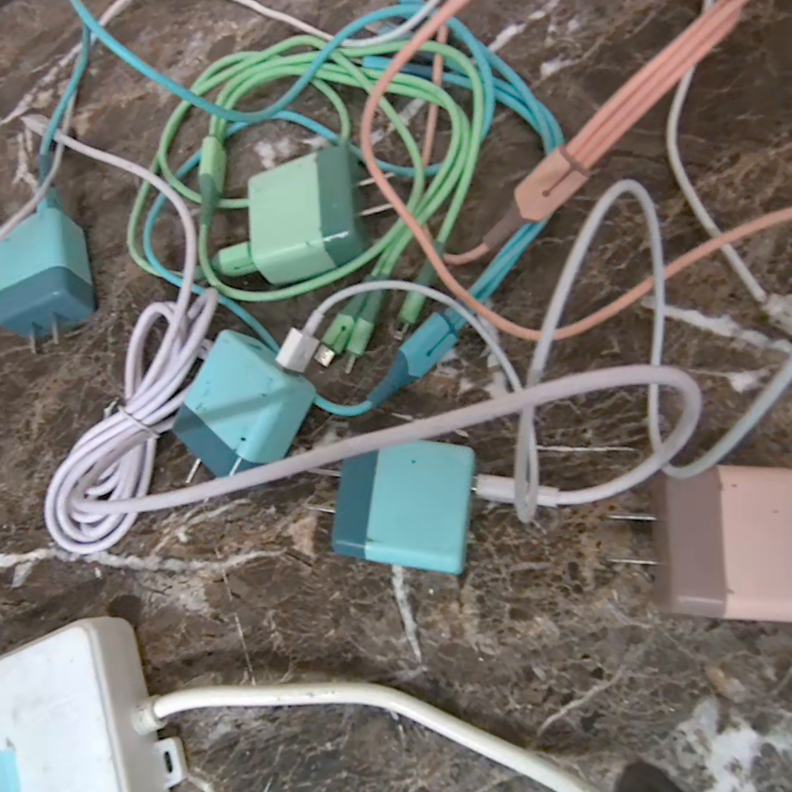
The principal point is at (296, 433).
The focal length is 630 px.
<question>Tell me the coordinates of the teal plug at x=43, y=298 in the camera's frame of reference, where the axes are x right, y down, z forward, in m.</question>
<answer>(-0.118, -0.060, 0.288)</answer>
